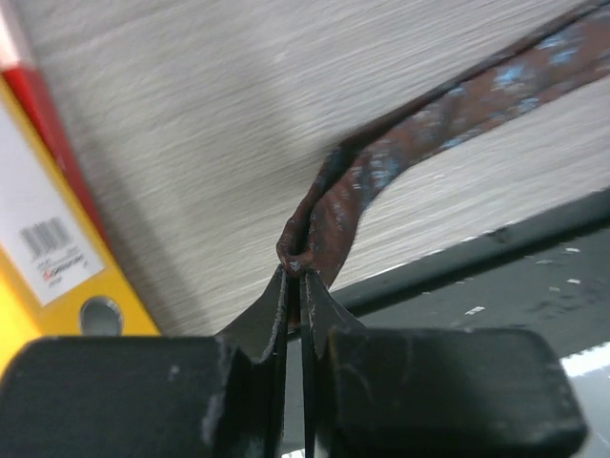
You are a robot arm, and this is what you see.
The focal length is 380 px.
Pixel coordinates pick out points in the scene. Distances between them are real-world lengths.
point 274,35 to point 494,62 straight line - 15.7 centimetres
point 394,236 distance to camera - 29.1 centimetres
est. distance point 477,144 to point 187,60 - 21.6 centimetres
sensor-to-point 274,35 distance - 24.8 centimetres
viewer distance to point 477,144 - 28.0 centimetres
measured depth of point 494,62 - 26.5 centimetres
point 454,42 / point 462,92 distance - 3.5 centimetres
sensor-to-point 462,92 distance - 26.3 centimetres
